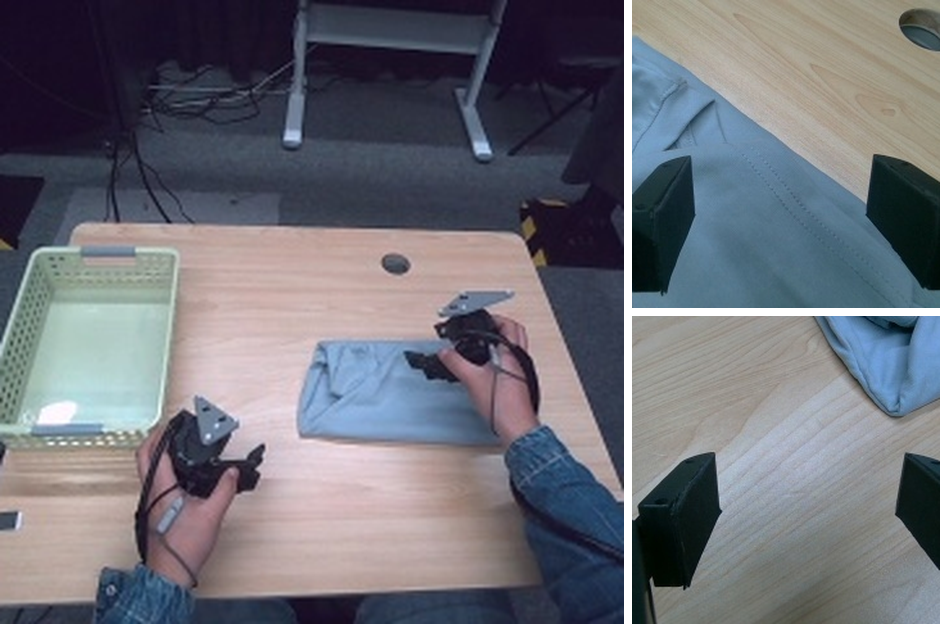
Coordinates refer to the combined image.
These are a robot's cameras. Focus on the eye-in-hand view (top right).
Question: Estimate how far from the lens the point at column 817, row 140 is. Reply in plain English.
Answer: Roughly 17.5 cm.

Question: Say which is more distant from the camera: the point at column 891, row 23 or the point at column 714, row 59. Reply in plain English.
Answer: The point at column 891, row 23 is more distant.

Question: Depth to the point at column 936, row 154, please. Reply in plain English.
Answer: Somewhere near 18.3 cm.

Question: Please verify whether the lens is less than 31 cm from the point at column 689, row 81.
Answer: yes

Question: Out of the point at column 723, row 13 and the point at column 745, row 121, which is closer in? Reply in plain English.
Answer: The point at column 745, row 121 is nearer the lens.

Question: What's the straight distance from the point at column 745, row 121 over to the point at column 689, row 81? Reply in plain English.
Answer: That's roughly 4.4 cm.

